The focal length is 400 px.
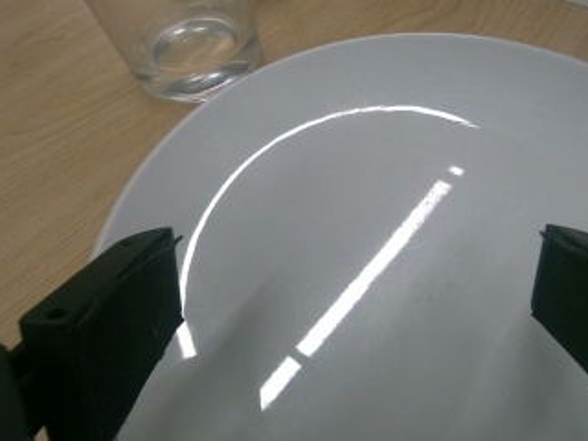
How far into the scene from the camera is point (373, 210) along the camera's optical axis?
138mm

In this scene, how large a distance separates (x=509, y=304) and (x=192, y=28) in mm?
154

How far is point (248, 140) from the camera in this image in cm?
15.3

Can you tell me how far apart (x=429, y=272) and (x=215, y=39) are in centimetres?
12.8

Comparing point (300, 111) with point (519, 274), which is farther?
point (300, 111)

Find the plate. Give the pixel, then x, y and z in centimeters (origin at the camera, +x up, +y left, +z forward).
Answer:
[440,184], at (1.3, -5.2, 13.9)

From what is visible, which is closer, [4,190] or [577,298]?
[577,298]

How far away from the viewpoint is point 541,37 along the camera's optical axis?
7.26 inches

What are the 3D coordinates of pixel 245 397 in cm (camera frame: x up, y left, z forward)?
(-4.9, 1.3, 11.1)

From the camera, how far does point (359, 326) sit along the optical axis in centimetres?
11.8

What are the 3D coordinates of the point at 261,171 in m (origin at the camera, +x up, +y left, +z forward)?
(0.018, 0.012, 0.150)

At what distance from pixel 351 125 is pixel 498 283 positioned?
0.079 m

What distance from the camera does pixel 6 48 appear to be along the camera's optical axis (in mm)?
235

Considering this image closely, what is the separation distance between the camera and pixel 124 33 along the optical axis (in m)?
0.161

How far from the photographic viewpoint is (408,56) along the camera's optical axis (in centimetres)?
15.8

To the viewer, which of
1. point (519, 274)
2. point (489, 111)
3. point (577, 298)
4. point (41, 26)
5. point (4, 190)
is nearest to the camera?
point (577, 298)

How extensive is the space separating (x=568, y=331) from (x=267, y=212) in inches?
3.73

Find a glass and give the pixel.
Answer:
(192, 41)

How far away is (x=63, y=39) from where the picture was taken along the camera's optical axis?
23.3cm
